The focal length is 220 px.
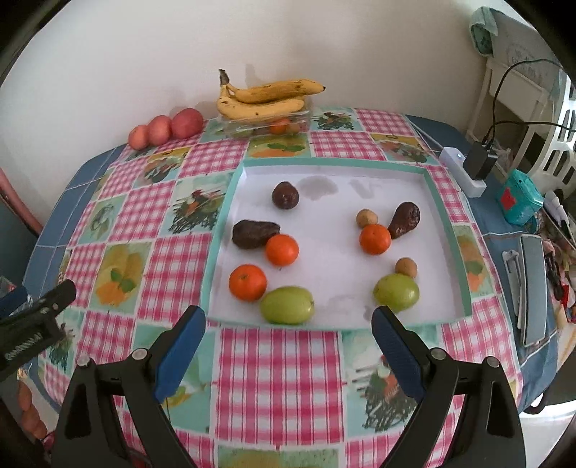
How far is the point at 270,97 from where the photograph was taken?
358 millimetres

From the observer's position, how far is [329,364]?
19.0 centimetres

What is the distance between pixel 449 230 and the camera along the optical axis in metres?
0.23

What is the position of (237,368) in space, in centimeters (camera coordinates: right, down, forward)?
(-5.0, 12.1, 19.4)

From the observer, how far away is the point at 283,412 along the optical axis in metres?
0.17

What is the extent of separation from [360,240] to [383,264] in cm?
4.0

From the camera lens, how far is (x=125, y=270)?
26.4cm

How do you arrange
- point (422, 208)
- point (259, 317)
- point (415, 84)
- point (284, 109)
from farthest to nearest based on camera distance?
point (415, 84)
point (284, 109)
point (422, 208)
point (259, 317)

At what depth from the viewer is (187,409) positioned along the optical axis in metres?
0.17

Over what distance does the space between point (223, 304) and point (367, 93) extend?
1.819 ft

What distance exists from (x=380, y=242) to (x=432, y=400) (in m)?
0.20

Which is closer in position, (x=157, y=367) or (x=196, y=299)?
(x=157, y=367)

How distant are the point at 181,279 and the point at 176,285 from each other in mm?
11

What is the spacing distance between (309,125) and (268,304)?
36.2 cm

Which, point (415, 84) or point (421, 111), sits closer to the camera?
point (415, 84)

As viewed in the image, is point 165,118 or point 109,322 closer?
point 109,322

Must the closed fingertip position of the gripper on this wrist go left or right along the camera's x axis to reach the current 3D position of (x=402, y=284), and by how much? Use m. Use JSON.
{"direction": "right", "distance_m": 0.111}

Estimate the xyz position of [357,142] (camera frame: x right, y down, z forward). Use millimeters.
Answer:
(132, -197, 366)

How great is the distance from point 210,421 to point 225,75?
54.0 cm

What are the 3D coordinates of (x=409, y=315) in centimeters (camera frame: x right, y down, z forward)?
(13.2, 7.4, 20.6)

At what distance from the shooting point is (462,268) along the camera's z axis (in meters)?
0.20

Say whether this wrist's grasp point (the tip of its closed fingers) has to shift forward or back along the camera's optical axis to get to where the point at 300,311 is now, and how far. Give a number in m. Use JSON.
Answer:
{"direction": "forward", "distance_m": 0.062}

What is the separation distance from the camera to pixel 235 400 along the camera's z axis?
0.17m

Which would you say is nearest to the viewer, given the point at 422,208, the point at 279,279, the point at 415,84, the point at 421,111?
the point at 279,279

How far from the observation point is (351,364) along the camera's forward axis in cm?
18.7

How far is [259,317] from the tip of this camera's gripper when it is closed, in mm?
101

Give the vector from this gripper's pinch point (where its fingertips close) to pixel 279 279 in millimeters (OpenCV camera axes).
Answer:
(-9, -1, 110)
